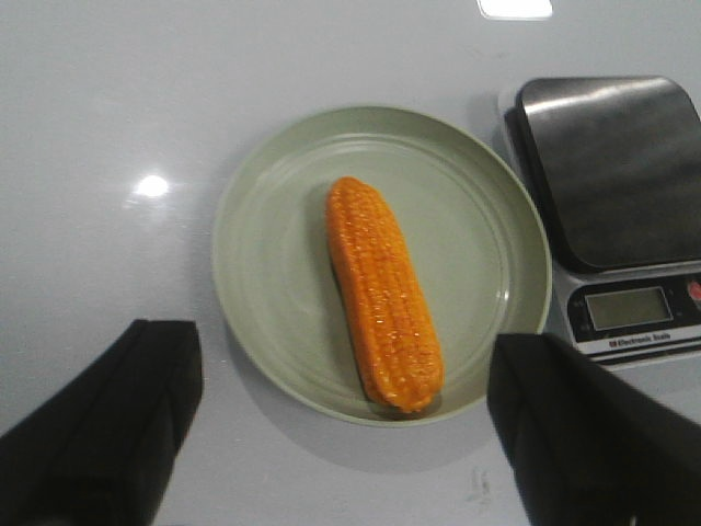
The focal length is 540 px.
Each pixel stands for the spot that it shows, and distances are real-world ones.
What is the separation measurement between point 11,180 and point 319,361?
206 millimetres

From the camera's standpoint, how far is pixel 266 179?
0.323 metres

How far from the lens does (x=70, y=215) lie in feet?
1.019

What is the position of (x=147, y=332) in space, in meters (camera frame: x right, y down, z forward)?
(-0.038, 0.018, 0.101)

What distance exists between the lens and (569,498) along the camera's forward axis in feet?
0.238

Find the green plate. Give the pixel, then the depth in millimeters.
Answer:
(264,176), 323 millimeters

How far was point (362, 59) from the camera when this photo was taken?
0.398 metres

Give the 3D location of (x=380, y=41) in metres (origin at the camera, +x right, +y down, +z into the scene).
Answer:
(0.022, -0.150, 0.409)

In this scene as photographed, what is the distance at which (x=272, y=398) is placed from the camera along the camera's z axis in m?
0.290

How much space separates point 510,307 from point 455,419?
0.237 ft

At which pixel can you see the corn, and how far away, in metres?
(383, 292), 0.282 metres

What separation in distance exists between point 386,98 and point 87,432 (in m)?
0.341

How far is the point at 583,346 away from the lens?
30.8 centimetres

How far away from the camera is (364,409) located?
28.0 centimetres

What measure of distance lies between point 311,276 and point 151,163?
0.402 feet

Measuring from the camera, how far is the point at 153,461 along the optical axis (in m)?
0.081

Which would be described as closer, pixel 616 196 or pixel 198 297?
pixel 198 297

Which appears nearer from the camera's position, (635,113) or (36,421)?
(36,421)
